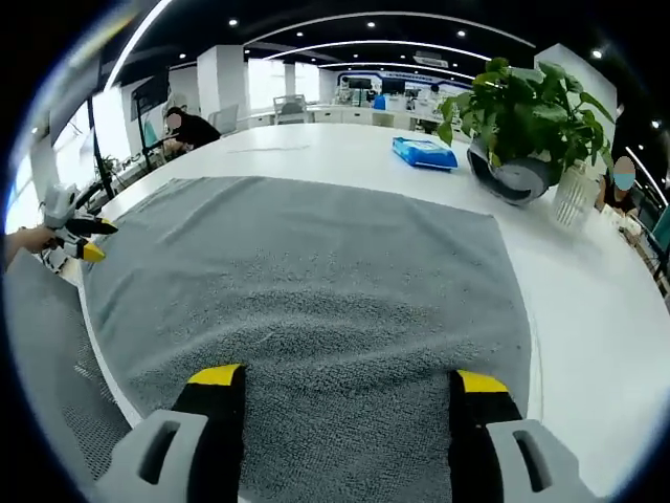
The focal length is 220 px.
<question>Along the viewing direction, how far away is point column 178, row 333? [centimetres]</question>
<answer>12.1 centimetres.</answer>
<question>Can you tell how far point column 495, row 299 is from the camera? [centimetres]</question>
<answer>13.8 centimetres.</answer>
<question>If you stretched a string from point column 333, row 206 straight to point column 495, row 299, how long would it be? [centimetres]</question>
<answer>19.5 centimetres.</answer>
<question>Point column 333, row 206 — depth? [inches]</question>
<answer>9.9 inches.</answer>
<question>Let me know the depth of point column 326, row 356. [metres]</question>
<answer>0.110 metres.</answer>
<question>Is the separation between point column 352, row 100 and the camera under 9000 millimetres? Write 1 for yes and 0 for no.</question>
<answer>1</answer>
